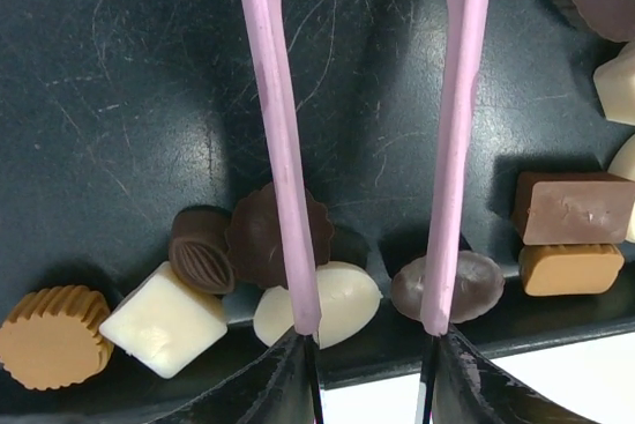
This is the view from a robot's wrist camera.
If this photo were rotated 180 degrees, would the white square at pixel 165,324 end up to the right or left of the tan block at pixel 574,268?
Right.

Suppose a caption reads 'the white square appears on the right side of the tan block at pixel 574,268'. Is the caption in error?
Yes.

If the tray at pixel 71,106 were pushed a little toward the left edge of the frame, would it get farther from the centre?
Yes.

If the tray at pixel 71,106 were shoved to the right across the picture, would it head toward the middle or the edge?
The middle.

